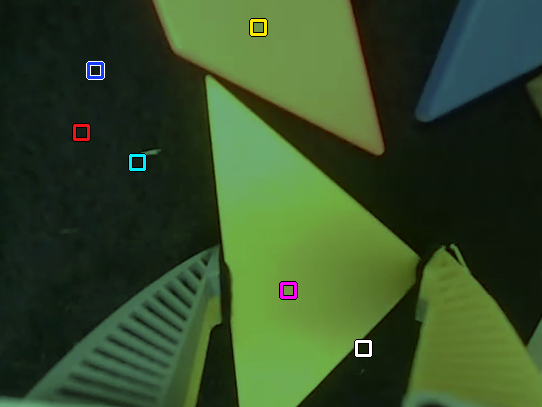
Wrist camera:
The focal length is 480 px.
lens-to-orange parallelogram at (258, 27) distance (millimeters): 95
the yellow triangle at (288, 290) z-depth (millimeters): 117
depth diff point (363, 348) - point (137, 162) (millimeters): 21
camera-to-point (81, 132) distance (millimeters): 104
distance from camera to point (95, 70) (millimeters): 99
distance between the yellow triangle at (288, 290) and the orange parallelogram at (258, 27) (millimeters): 60
